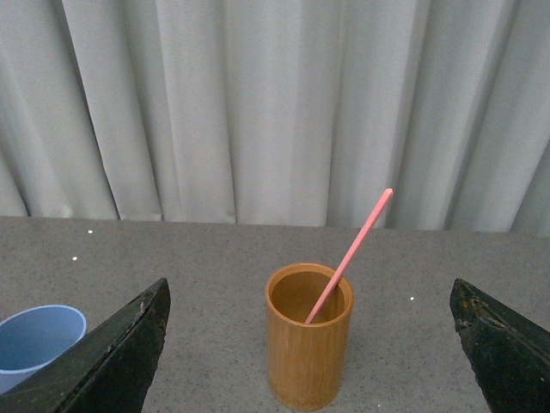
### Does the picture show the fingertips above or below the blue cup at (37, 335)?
above

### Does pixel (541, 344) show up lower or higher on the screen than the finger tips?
lower

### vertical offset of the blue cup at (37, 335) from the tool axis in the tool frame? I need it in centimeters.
down: 18.8

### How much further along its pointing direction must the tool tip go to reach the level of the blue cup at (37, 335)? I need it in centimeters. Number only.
13.8

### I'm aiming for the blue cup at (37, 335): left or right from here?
left

